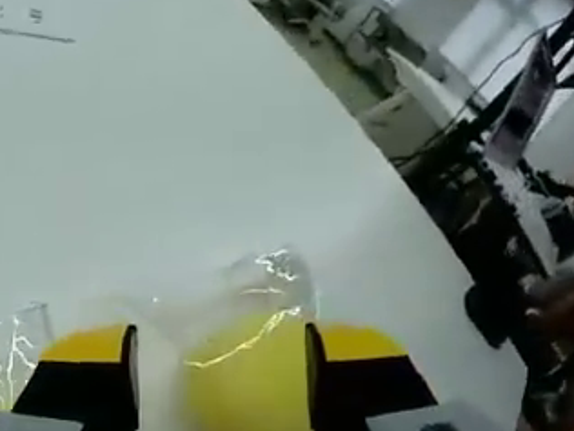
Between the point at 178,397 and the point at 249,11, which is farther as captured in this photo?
the point at 249,11

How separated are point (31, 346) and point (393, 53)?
2.087 metres

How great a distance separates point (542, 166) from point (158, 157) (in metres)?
4.412

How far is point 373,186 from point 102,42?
0.360 metres

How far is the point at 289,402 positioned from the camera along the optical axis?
16.7cm

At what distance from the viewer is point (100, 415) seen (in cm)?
6.4

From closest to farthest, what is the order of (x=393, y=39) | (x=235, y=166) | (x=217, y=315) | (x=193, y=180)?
1. (x=217, y=315)
2. (x=193, y=180)
3. (x=235, y=166)
4. (x=393, y=39)

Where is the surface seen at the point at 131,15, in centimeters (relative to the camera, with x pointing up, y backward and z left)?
(22.4, -36.7, 17.3)

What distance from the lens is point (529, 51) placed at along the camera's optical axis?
3.370 meters

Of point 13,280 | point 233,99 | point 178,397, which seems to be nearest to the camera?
point 13,280

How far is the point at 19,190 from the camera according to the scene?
0.174 metres

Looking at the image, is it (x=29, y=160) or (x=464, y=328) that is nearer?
(x=29, y=160)

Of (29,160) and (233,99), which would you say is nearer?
(29,160)

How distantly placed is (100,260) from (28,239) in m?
0.041

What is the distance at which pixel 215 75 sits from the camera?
0.403m

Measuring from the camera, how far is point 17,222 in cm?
16.4

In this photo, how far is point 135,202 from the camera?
9.03 inches

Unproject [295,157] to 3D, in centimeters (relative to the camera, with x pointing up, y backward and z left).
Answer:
(6.0, -40.0, -0.9)

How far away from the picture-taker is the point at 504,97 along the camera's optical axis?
2.215 ft

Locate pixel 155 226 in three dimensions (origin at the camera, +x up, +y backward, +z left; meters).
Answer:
(-0.008, -0.229, 0.081)

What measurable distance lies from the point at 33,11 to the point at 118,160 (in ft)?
0.614

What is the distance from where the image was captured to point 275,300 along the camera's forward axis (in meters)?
0.259

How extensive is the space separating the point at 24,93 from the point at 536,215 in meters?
0.874
